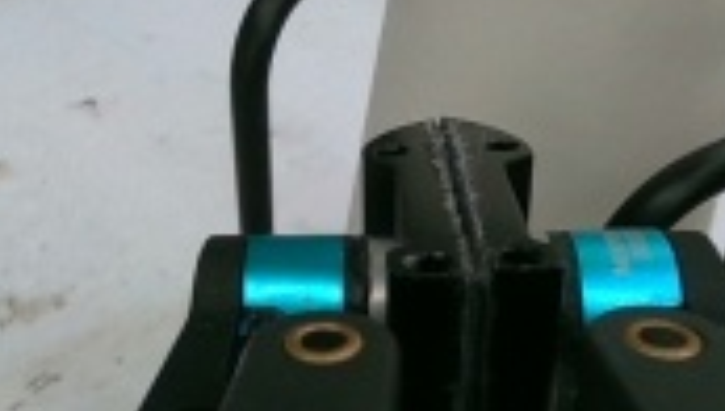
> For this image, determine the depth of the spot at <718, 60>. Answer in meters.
0.128 m.
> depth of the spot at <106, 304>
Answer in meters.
0.268 m.
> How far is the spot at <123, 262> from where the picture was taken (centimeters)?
28.4 cm.
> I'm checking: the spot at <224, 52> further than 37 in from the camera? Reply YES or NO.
NO.
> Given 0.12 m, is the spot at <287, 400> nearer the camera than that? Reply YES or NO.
YES.
